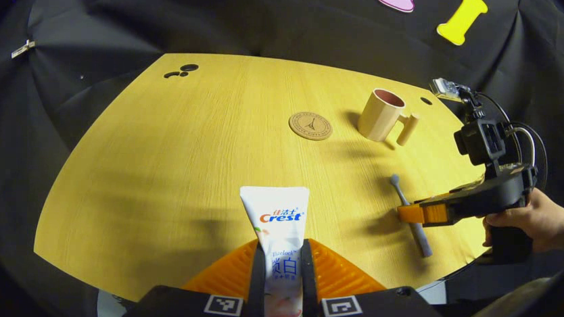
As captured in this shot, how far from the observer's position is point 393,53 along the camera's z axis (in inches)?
23.73

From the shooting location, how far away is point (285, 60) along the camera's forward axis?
2.235ft

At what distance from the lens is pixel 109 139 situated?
12.46 inches

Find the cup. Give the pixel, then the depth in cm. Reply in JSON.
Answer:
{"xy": [382, 114], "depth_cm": 40.0}

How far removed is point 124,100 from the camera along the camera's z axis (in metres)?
0.399

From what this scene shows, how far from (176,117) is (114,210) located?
0.240 m

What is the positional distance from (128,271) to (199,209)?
0.489 feet

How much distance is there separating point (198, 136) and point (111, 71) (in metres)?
0.502

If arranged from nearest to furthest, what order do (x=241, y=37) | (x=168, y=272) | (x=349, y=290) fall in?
(x=349, y=290) → (x=168, y=272) → (x=241, y=37)

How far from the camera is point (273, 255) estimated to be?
121 mm

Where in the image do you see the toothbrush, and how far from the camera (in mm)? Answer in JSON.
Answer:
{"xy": [403, 196], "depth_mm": 347}

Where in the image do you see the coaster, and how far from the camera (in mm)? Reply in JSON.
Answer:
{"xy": [310, 126], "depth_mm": 451}

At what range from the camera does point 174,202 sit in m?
0.274

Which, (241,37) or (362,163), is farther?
(241,37)

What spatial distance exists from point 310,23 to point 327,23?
54mm

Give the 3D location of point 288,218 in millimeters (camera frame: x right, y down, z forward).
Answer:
(4, 40, 121)

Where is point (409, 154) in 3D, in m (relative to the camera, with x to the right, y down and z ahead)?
(0.303, -0.008, 0.452)

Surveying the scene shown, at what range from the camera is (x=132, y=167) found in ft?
0.960

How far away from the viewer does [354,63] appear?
0.661 m

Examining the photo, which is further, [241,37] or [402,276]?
[241,37]

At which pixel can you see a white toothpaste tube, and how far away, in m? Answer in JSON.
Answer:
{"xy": [281, 216], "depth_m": 0.120}
